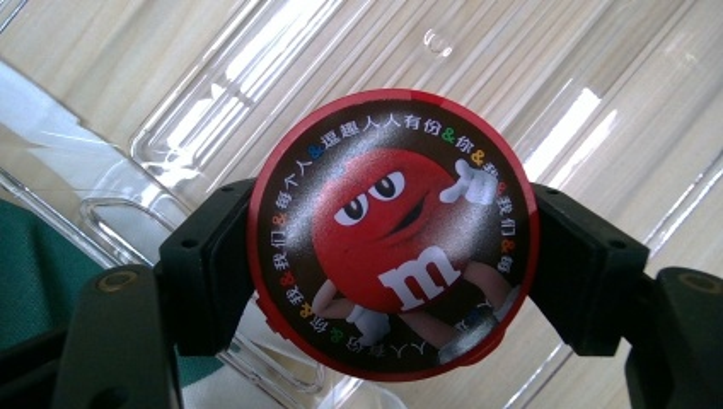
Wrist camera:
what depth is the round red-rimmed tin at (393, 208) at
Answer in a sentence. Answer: The range from the camera to the round red-rimmed tin at (393, 208) is 81mm.
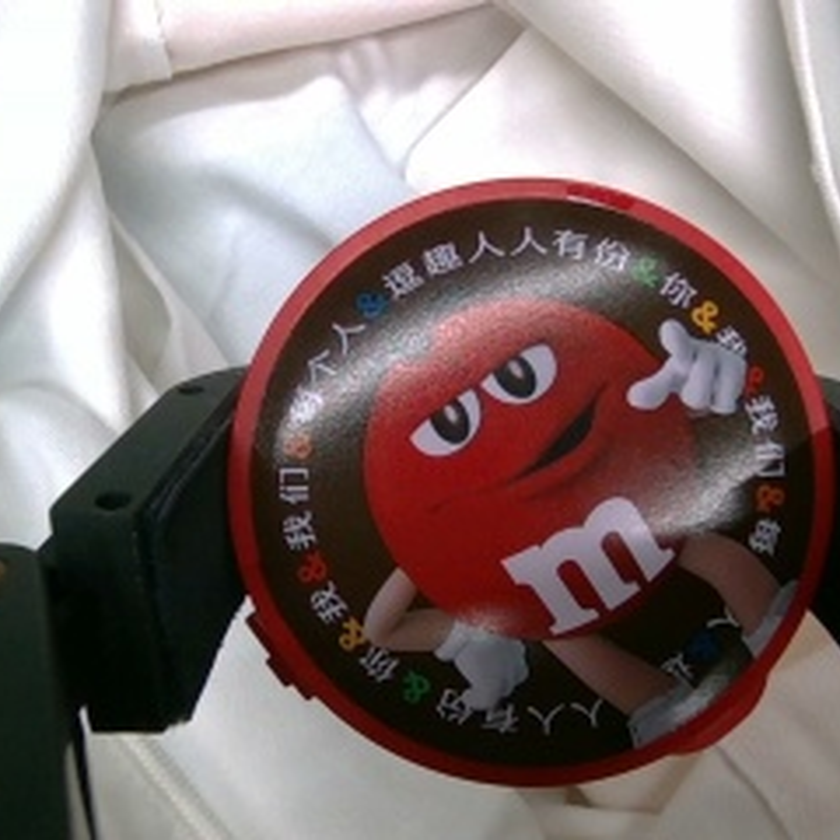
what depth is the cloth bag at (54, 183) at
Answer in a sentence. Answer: The range from the camera to the cloth bag at (54, 183) is 165mm.
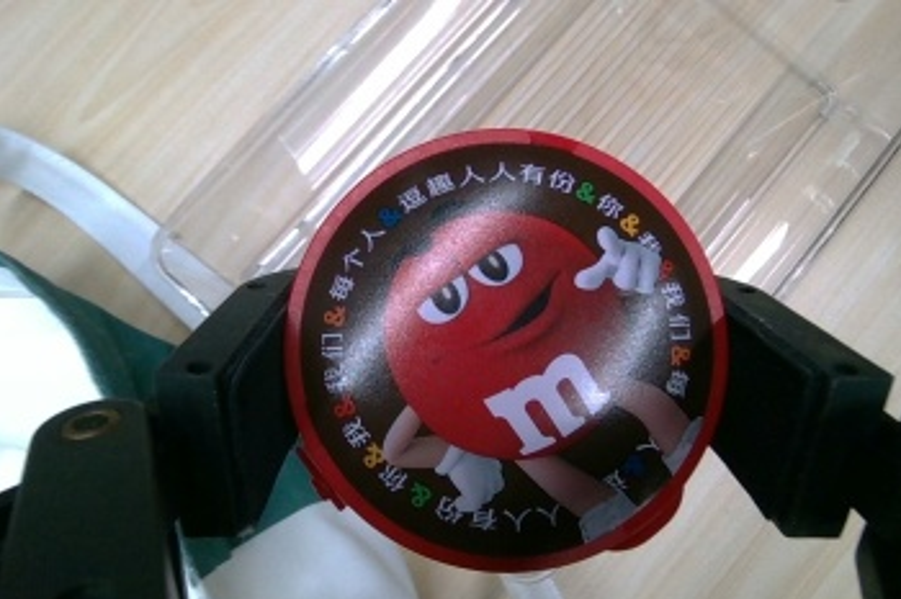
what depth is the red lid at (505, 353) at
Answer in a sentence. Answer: The range from the camera to the red lid at (505, 353) is 83mm.
